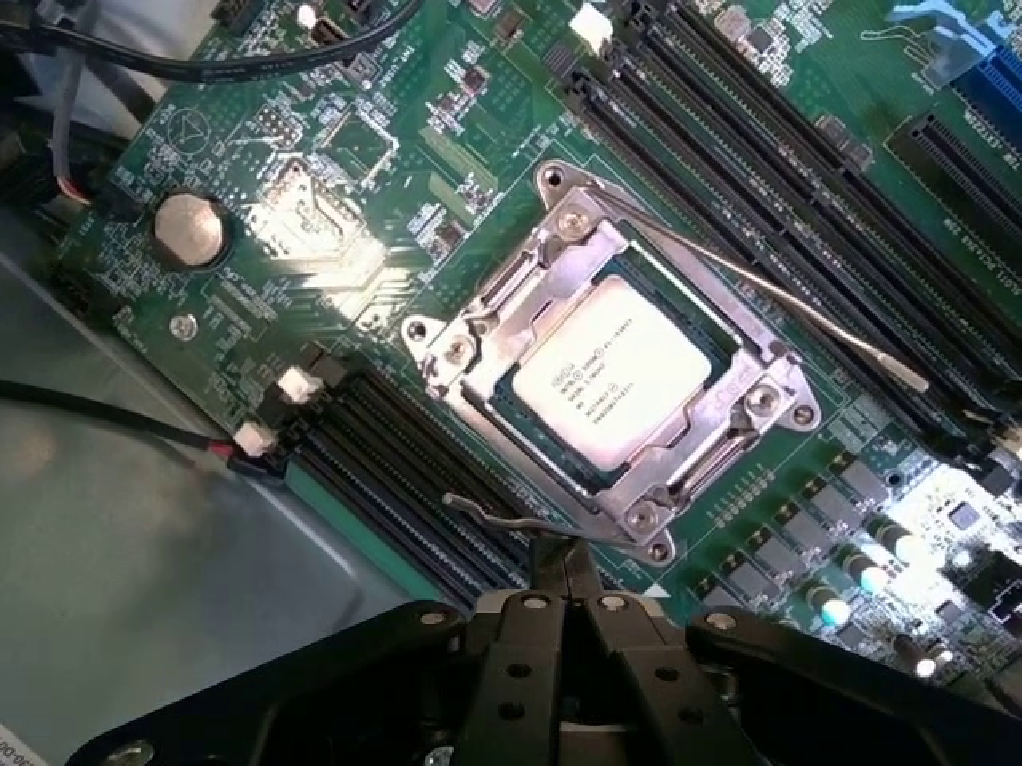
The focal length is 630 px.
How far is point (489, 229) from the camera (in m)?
0.170
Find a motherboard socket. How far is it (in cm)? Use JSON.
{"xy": [479, 327], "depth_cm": 17.3}
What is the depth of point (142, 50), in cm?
18.4
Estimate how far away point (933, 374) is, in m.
0.164
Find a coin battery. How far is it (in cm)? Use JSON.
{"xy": [189, 230], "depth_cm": 17.3}
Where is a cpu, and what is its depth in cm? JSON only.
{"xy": [613, 371], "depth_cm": 16.6}
